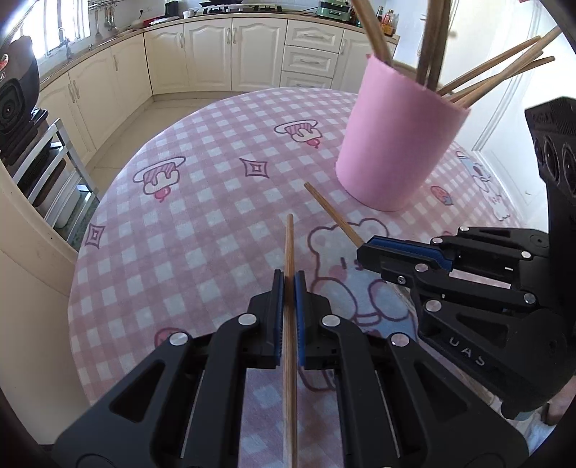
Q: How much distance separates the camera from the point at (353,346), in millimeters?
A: 63mm.
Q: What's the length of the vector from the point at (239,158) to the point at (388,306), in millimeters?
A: 170mm.
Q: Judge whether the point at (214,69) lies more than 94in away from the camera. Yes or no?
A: No.
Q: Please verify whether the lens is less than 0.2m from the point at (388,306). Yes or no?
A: Yes.
